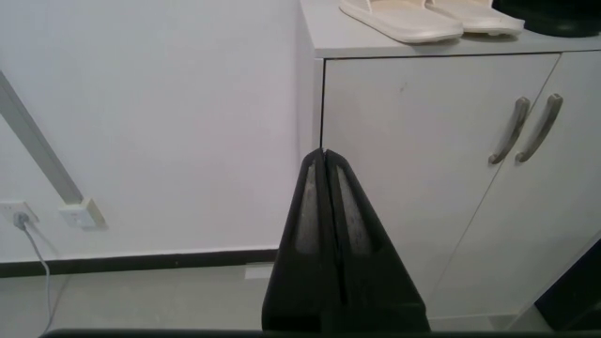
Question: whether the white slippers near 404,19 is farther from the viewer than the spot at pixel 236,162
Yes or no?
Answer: no

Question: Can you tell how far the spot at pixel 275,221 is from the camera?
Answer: 0.744m

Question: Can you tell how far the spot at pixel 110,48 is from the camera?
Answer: 0.480m

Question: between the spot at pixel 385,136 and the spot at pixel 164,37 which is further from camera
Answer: the spot at pixel 164,37

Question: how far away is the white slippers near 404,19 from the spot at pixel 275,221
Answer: 0.548m

